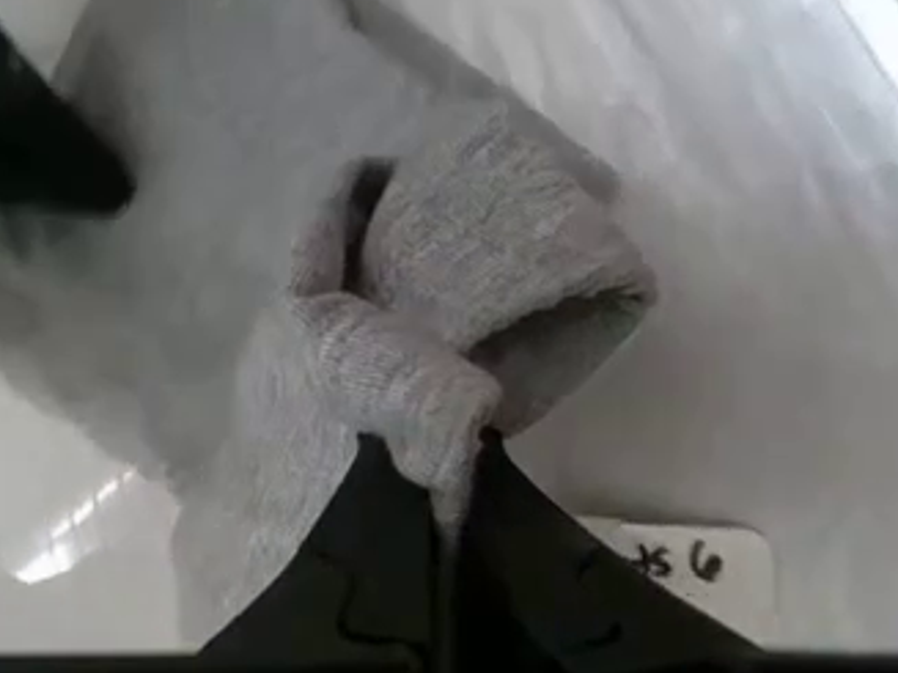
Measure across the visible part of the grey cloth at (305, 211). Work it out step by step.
Physical size ≈ 12.7 cm
Opposite edges: (115, 454), (435, 45)
Size in the image = √((435 − 115)² + (454 − 45)²) = 519 px
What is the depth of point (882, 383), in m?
0.151
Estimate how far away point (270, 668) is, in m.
0.035
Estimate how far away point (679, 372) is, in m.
0.166
